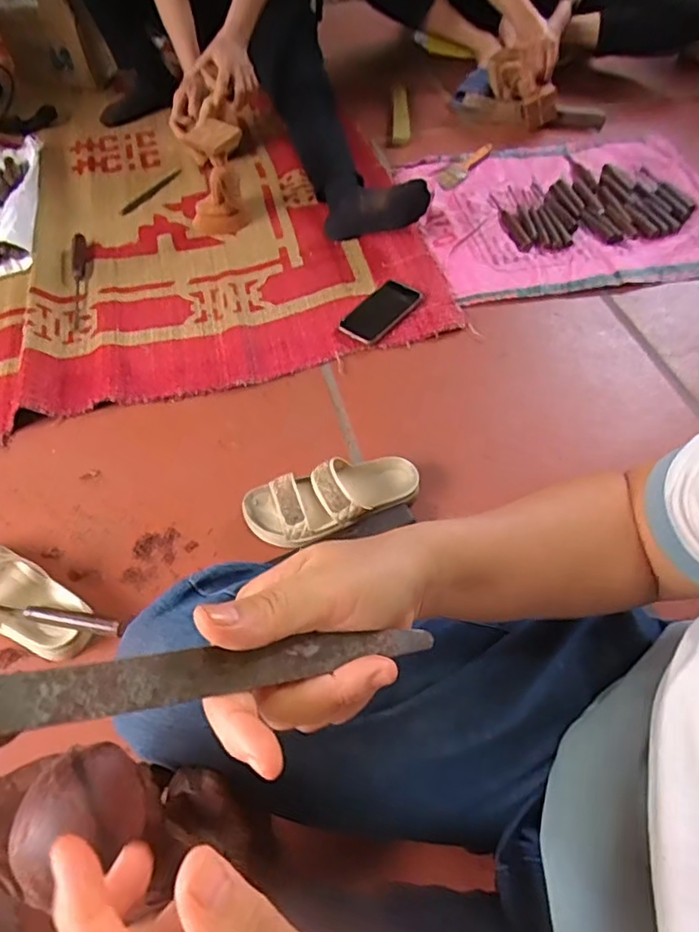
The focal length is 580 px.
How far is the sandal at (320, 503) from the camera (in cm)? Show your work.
Edge pixels: (249, 530), (413, 464)
Actual span across the view ≈ 22.8 cm
Apparent span = sqrt((413 - 249)^2 + (530 - 464)^2) = 177 px
Depth = focal length * actual span / apparent span = 580 * 22.8 / 177 = 74.7 cm
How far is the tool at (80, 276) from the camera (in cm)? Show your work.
Edge pixels: (78, 233), (77, 329)
Actual span across the view ≈ 17.4 cm
Apparent span = sqrt((78 - 77)^2 + (329 - 233)^2) = 96 px
Depth = focal length * actual span / apparent span = 580 * 17.4 / 96 = 105.1 cm
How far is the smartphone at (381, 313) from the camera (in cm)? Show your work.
Edge pixels: (352, 338), (409, 286)
Actual span across the view ≈ 13.6 cm
Apparent span = sqrt((409 - 352)^2 + (338 - 286)^2) = 77 px
Depth = focal length * actual span / apparent span = 580 * 13.6 / 77 = 102.4 cm
